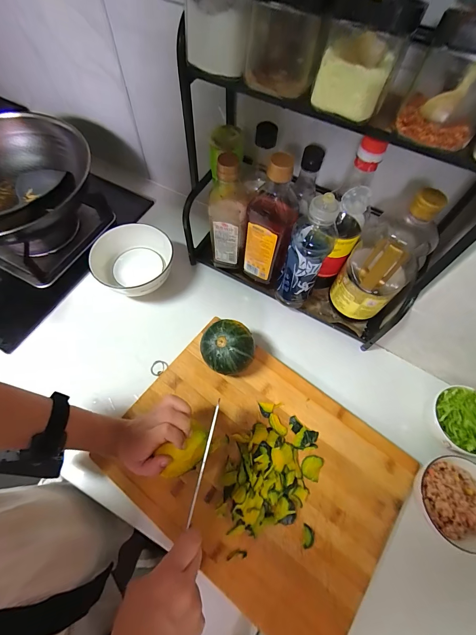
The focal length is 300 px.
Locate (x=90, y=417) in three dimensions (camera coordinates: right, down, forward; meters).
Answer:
(-0.198, 0.134, 0.396)

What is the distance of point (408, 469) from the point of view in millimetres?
452

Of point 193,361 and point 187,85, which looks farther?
point 193,361

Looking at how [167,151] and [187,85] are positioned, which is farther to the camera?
[167,151]

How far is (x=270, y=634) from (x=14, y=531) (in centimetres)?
33.0

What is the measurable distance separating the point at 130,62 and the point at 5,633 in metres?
0.859

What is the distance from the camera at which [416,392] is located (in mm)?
557

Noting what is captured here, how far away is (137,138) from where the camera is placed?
83.0 cm

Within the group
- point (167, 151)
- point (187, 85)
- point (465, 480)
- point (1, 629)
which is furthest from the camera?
point (167, 151)

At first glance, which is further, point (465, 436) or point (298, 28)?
point (465, 436)

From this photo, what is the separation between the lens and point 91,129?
70.3 centimetres

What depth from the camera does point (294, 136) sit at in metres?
0.479

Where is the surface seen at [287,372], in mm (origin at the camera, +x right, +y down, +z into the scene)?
(87, 97, 523)

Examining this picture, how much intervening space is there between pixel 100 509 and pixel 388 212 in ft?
2.278

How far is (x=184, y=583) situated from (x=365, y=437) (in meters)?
0.331

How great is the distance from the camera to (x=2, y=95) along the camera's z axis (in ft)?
2.597

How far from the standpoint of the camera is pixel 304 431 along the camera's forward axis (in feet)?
1.556

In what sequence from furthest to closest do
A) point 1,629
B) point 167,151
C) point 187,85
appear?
point 167,151 → point 187,85 → point 1,629

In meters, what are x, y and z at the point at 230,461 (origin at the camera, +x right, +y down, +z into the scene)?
(-0.011, 0.219, 0.449)

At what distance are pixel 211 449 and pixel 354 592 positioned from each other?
25.9 centimetres

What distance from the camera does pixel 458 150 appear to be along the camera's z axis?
0.284 m

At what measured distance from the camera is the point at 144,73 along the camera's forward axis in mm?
623

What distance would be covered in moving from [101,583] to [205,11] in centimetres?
68.7
